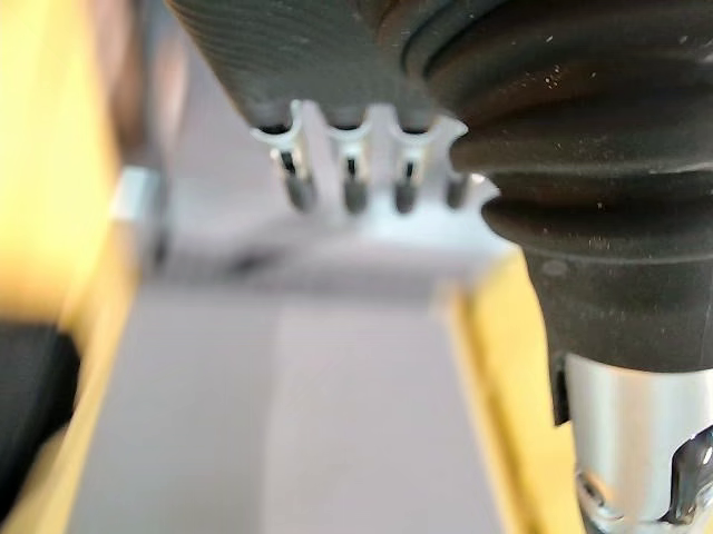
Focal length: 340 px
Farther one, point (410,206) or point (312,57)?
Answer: point (410,206)
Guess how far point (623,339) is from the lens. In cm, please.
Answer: 6.9 cm
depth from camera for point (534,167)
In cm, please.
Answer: 5.9 cm
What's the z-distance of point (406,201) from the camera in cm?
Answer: 16.9 cm
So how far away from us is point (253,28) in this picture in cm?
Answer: 7.0 cm
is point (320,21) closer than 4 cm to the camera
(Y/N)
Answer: N
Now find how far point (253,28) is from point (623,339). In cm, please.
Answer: 10.1 cm
